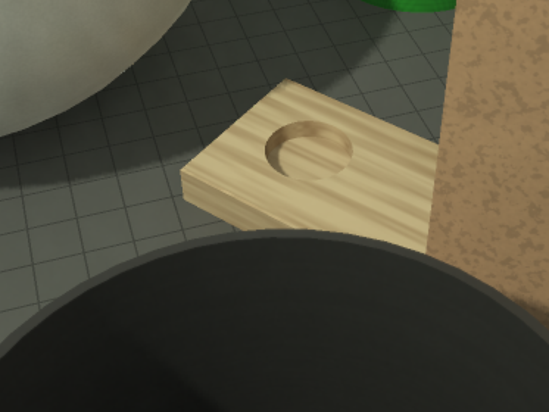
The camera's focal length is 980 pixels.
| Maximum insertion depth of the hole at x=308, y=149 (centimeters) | 0.6 |
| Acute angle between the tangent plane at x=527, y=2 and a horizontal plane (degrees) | 90 |
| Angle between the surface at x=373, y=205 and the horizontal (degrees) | 0 |
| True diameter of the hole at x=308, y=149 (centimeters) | 2.3 |
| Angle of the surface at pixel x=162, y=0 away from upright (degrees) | 20 |
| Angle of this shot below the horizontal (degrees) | 46 |
